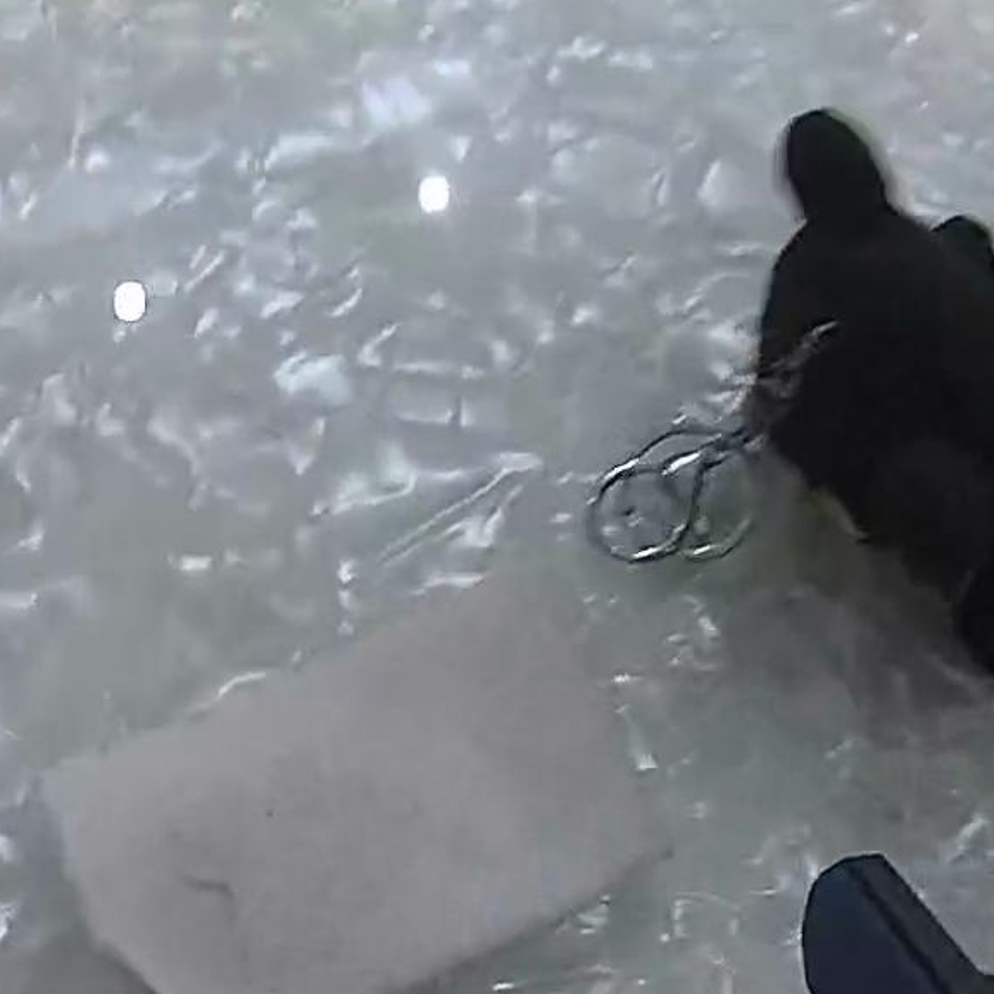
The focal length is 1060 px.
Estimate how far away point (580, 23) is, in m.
0.25
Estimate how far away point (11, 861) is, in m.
0.17
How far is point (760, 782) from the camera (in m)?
0.18
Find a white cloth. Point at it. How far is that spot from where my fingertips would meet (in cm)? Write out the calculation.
Where the fingertips would meet: pixel (343, 816), depth ~ 13.1 cm
White cloth: pixel (368, 817), depth ~ 15.8 cm
Ahead = object depth - fingertip depth = 15.8 - 13.1 = 2.7 cm
Right of the fingertips ~ 0.4 cm
Down from the fingertips ~ 0.8 cm
Distance = sqrt(ahead**2 + right**2 + down**2) = sqrt(2.7**2 + 0.4**2 + 0.8**2) = 2.8 cm
